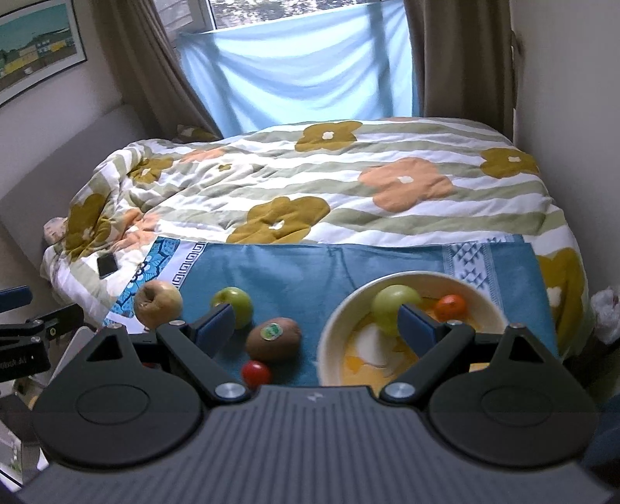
**Question:** what is distance of the point at 317,69 to the camera
Roughly is fine.
**Answer:** approximately 5 feet

**Question:** what is distance of the point at 132,248 to the camera
Roughly is fine.
**Answer:** approximately 3 feet

**Question:** what is distance of the point at 302,31 to the camera
Roughly is fine.
**Answer:** approximately 4 feet

**Question:** what is distance of the point at 361,108 to the camera
Roughly is fine.
**Answer:** approximately 5 feet

**Question:** what is distance of the point at 336,47 to the camera
Roughly is fine.
**Answer:** approximately 4 feet

**Question:** what is distance of the point at 379,75 to the camera
Roughly is fine.
**Answer:** approximately 4 feet

